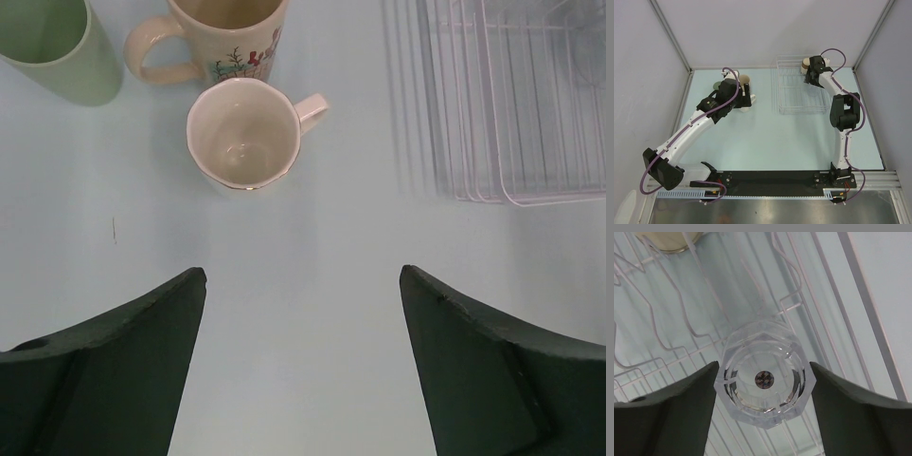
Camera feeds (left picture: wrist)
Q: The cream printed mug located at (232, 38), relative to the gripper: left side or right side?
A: left
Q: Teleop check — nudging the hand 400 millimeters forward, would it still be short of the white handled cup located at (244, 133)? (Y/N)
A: N.
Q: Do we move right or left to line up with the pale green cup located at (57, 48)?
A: left
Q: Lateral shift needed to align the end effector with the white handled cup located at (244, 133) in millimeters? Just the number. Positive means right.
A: -56
